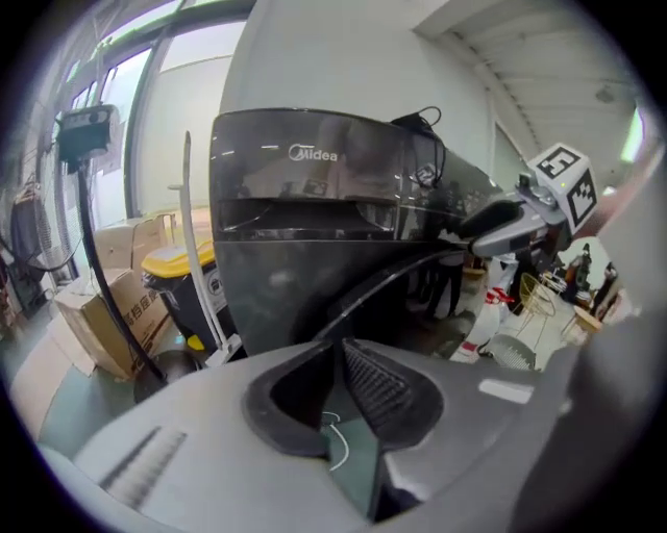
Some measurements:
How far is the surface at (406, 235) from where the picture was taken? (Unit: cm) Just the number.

18.4

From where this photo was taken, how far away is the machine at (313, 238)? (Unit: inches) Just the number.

6.3

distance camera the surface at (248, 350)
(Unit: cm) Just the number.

20.4

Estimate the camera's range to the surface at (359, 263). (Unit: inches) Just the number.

7.3

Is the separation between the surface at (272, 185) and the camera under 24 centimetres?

Yes.

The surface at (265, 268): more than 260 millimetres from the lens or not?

No.

